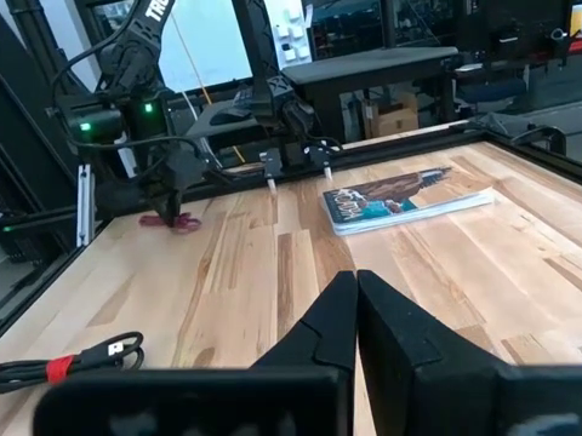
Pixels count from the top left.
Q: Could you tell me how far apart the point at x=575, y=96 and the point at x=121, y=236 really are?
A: The distance from the point at x=575, y=96 to the point at x=121, y=236 is 393.4 centimetres.
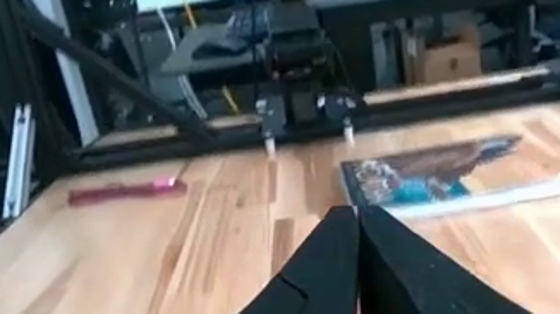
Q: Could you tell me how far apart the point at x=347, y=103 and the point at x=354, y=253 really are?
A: The distance from the point at x=347, y=103 to the point at x=354, y=253 is 69.6 centimetres.
